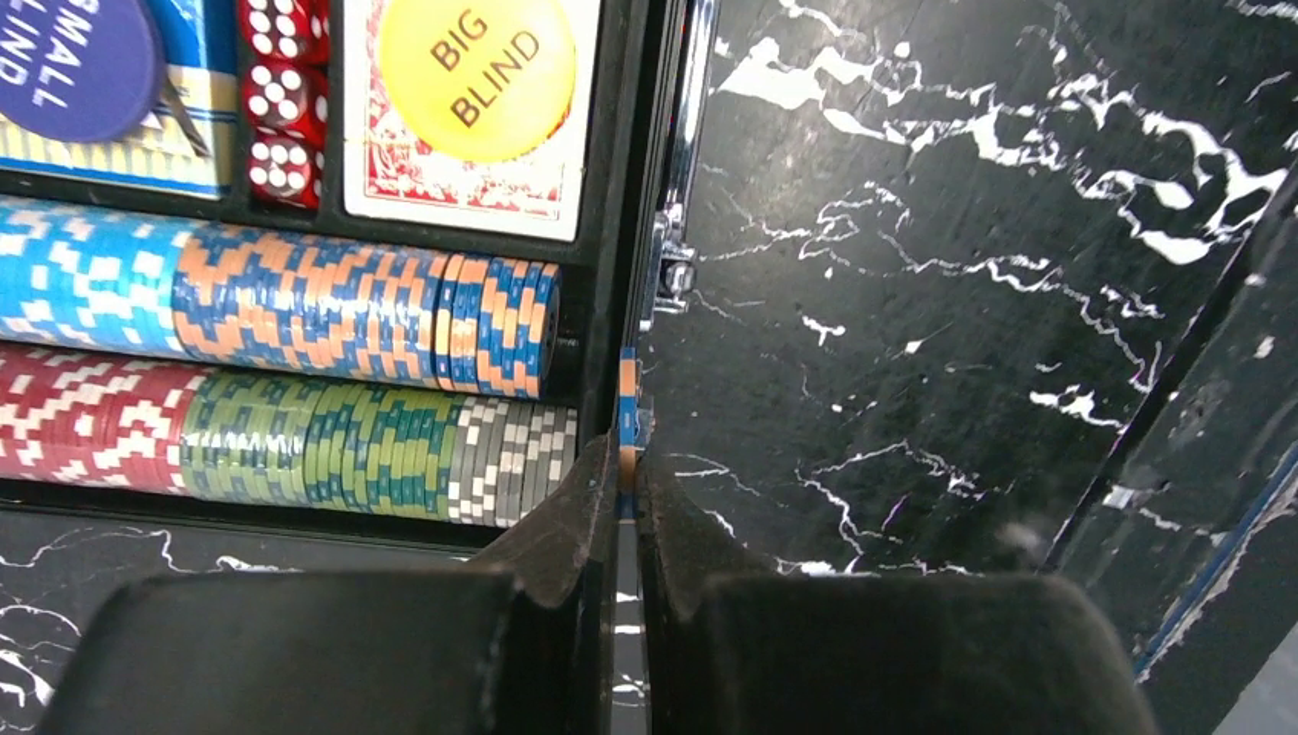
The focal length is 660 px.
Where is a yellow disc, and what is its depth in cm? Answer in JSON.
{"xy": [475, 54], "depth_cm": 16.3}
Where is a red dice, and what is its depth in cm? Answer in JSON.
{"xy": [285, 88], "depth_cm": 17.1}
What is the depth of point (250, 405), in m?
0.186
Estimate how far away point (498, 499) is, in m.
0.190
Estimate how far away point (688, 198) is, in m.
0.211
